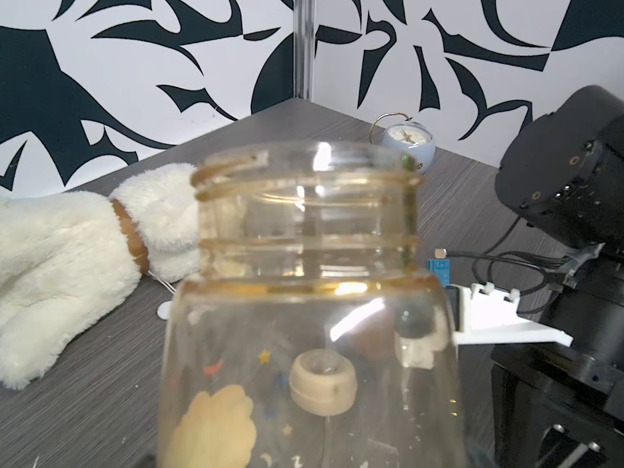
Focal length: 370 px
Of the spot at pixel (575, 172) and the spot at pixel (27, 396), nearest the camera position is the spot at pixel (575, 172).
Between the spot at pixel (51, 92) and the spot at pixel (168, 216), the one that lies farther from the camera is the spot at pixel (51, 92).
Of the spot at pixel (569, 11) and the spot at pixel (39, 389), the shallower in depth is the spot at pixel (39, 389).
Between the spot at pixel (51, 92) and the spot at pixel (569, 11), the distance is 29.0 in.
